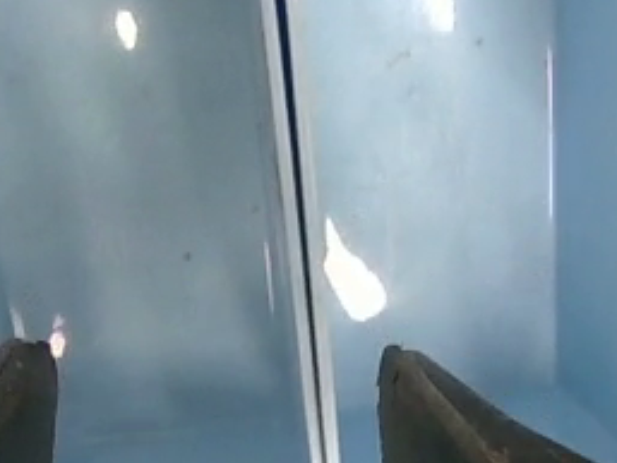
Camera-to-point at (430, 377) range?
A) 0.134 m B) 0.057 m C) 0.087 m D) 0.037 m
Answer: A)
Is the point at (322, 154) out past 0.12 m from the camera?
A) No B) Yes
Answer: B)
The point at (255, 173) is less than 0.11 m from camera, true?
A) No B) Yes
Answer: A)
